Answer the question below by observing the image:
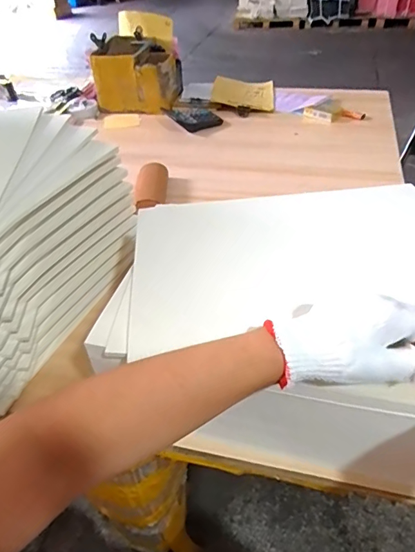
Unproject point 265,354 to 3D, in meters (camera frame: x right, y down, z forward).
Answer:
(0.046, 0.061, 0.340)

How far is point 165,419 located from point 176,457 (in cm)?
20.0

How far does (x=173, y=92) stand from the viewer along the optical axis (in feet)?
4.287

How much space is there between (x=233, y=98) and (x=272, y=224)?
0.834 m

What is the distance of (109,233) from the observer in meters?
0.670

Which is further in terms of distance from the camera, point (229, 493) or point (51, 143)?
point (229, 493)

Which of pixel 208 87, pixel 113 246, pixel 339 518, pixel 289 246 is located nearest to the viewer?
pixel 289 246

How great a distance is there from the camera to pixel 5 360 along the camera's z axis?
51.8 centimetres

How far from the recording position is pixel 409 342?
33.7 cm

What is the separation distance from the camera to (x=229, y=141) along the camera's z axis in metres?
1.118

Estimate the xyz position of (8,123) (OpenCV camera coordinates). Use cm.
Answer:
(-29.1, -22.4, 63.8)

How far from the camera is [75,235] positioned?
59.5cm

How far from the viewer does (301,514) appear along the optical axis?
1.194 meters

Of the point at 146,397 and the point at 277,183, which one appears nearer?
the point at 146,397

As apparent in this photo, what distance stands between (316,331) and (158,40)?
1305mm

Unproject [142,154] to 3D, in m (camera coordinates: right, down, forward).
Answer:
(-0.155, -0.288, 1.032)

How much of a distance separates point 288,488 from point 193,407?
3.560 ft

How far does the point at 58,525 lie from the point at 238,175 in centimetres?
104.6

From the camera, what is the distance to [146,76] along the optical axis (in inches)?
48.37

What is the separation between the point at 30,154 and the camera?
571 millimetres

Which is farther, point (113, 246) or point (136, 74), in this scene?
point (136, 74)

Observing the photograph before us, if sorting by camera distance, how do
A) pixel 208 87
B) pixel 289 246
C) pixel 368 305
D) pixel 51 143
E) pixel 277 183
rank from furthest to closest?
pixel 208 87, pixel 277 183, pixel 51 143, pixel 289 246, pixel 368 305

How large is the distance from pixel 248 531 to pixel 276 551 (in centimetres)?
8.7
